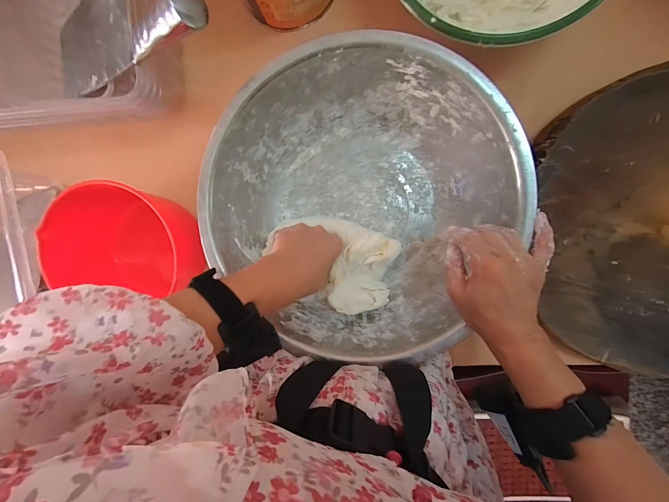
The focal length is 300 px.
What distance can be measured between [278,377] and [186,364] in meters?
0.092

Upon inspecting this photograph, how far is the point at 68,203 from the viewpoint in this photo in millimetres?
370

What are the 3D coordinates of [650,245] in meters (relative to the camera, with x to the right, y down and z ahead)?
(0.364, -0.006, 0.343)

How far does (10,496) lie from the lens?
7.5 centimetres

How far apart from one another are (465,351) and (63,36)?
710mm

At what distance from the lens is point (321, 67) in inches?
12.42

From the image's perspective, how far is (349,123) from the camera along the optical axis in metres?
0.394

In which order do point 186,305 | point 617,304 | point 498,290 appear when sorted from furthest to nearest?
point 617,304, point 498,290, point 186,305

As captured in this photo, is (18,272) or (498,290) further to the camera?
(18,272)

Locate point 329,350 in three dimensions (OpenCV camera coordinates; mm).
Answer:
(-6, 115, 346)

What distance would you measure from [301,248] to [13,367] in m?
0.222

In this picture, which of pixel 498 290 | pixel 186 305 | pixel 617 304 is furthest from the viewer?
pixel 617 304

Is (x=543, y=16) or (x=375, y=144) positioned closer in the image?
(x=543, y=16)

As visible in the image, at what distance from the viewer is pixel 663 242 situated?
0.342 metres

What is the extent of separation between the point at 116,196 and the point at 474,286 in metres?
0.470

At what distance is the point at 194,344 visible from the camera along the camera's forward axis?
19.3 centimetres

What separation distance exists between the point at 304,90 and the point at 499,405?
1.294 feet

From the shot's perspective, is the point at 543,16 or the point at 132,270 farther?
the point at 132,270

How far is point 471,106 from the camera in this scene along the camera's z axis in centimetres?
30.2

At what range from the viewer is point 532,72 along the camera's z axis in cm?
36.1

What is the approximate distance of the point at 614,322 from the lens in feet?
1.182

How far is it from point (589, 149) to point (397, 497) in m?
0.400

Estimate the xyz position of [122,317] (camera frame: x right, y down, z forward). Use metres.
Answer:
(-0.131, 0.041, 0.184)
